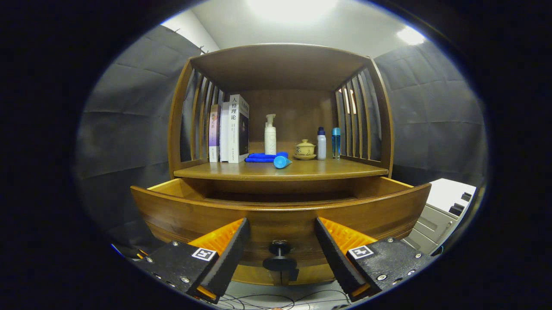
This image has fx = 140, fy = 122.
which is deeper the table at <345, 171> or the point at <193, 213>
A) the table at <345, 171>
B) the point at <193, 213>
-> A
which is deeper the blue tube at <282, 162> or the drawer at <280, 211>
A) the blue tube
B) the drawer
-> A
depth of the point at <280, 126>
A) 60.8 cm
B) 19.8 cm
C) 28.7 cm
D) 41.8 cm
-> A
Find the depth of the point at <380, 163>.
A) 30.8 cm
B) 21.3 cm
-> A
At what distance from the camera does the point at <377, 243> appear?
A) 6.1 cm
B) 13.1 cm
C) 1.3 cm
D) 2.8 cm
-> A
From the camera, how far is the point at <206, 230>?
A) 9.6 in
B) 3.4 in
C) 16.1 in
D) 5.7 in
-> D
